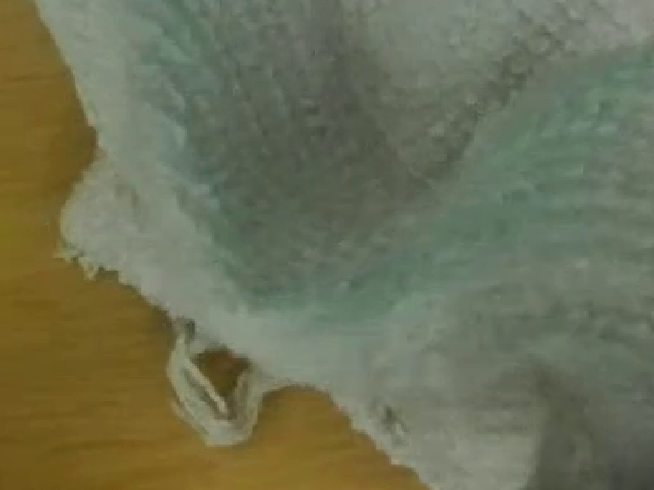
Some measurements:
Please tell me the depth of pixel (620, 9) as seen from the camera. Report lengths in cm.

Estimated at 23 centimeters.

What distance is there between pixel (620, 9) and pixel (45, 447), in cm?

About 15 centimeters.

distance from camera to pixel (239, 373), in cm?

Approximately 26 centimeters.

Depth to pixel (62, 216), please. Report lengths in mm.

That's 251 millimeters.

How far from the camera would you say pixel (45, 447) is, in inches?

About 10 inches.

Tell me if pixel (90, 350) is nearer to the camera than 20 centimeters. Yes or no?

No

